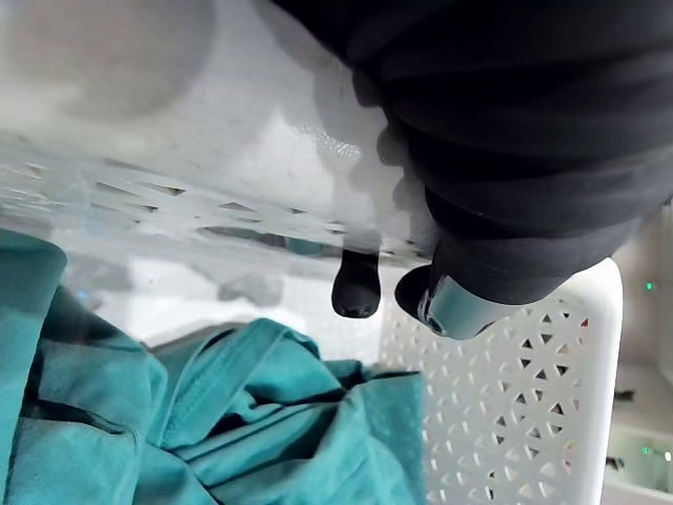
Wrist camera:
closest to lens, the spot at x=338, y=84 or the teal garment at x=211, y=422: The spot at x=338, y=84
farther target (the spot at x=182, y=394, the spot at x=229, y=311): The spot at x=229, y=311
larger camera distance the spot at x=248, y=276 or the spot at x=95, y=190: The spot at x=248, y=276
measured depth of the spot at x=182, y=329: 18.1 centimeters
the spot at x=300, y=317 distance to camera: 22.2 centimeters
